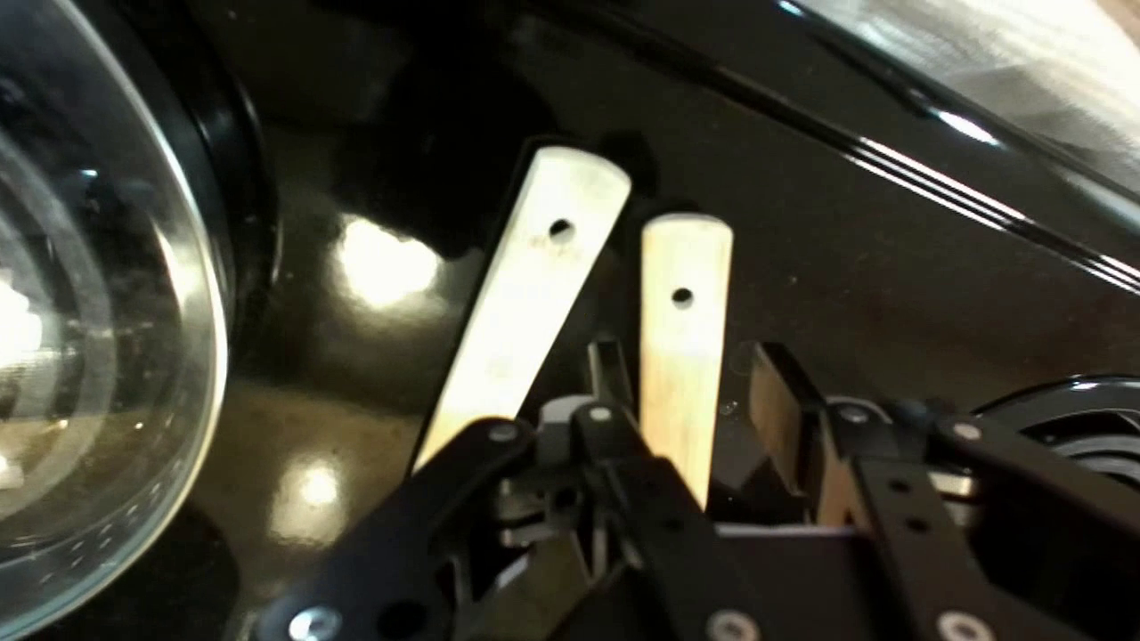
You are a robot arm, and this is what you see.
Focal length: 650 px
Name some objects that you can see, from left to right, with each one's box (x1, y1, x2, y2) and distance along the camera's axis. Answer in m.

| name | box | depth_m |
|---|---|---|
| clear glass bowl | [0, 0, 226, 637] | 0.157 |
| wooden utensil handle | [415, 147, 631, 469] | 0.169 |
| wooden utensil handle | [639, 214, 733, 507] | 0.185 |

